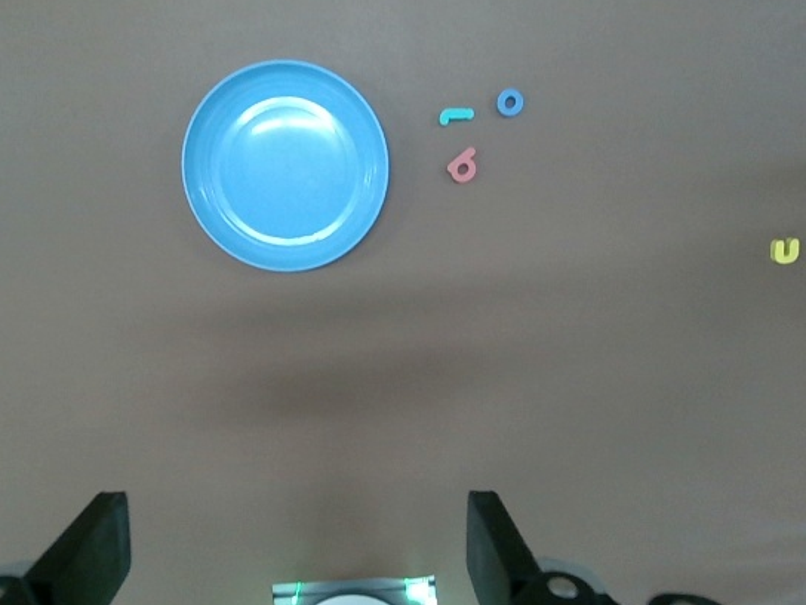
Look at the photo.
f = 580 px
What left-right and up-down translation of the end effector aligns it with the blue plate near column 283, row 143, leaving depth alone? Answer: In the plane perpendicular to the gripper's axis, the tool must move to align with the blue plate by 4.2 centimetres to the left and 16.7 centimetres up.
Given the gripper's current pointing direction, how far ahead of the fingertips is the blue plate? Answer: The along-axis distance from the fingertips to the blue plate works out to 41.2 centimetres.
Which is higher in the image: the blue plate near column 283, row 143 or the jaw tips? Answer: In the image, the blue plate near column 283, row 143 appears higher than the jaw tips.
